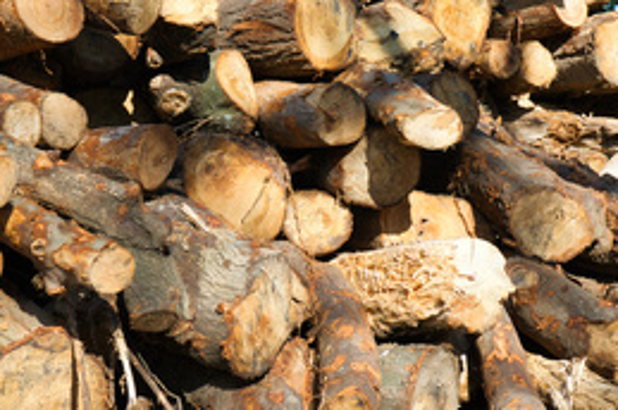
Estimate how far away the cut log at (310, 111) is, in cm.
345.5
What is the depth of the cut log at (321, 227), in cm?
357.2
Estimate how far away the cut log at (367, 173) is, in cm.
354.9
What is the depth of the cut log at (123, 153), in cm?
313.5
